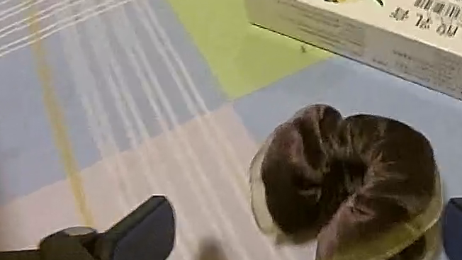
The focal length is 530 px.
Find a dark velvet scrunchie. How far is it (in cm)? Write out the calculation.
Pixel: (372, 178)
Endpoints: (264, 201), (439, 180)
Size in the image = √((439 - 264)² + (201 - 180)²) = 176 px
Physical size ≈ 5.6 cm
Distance = focal length × physical size / size in the image = 530 × 5.6 / 176 = 16.9 cm
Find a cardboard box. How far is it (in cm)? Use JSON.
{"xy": [447, 41], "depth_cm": 21.5}
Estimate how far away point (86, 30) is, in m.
0.269
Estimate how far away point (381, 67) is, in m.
0.238
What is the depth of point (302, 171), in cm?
16.9
